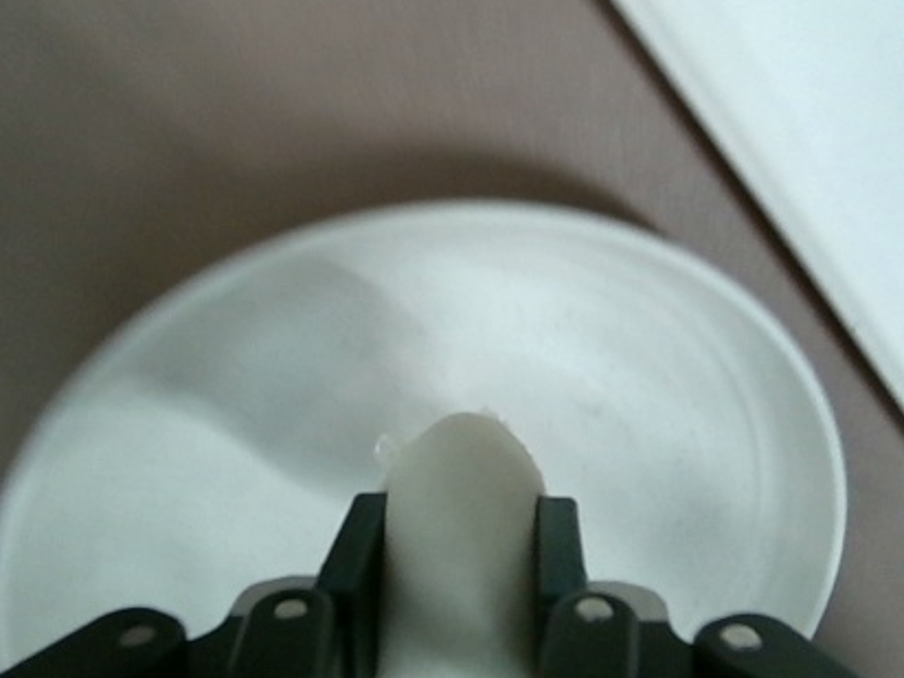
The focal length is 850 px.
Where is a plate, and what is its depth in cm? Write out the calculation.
Location: (194, 468)
Endpoints: (26, 446), (825, 407)
Apparent size = sqrt((825 - 26)^2 + (446 - 407)^2) = 800 px
Physical size: about 17.5 cm
Distance = focal length * physical size / apparent size = 850 * 17.5 / 800 = 18.6 cm
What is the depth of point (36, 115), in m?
0.164
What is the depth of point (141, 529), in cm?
18.3
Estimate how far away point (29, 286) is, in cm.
17.6
